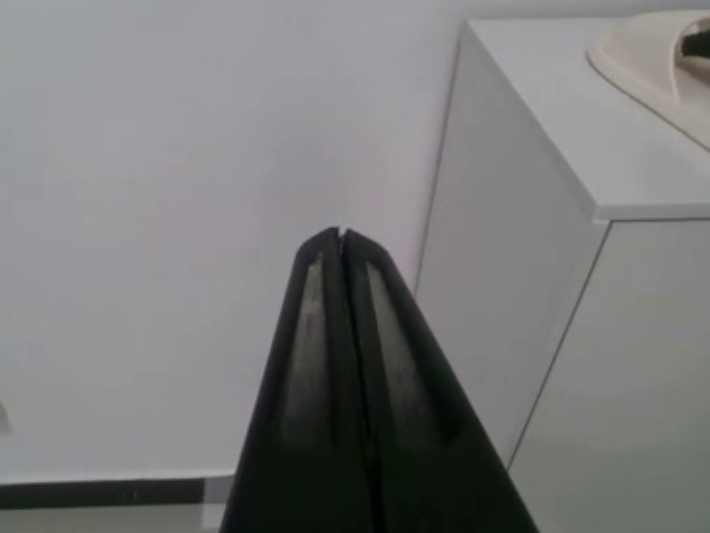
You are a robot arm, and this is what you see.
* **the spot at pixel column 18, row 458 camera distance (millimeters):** 968
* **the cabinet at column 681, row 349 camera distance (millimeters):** 474
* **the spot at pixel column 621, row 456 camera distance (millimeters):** 564
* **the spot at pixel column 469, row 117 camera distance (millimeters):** 605
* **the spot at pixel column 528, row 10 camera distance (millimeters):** 633
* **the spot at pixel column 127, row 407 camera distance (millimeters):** 921
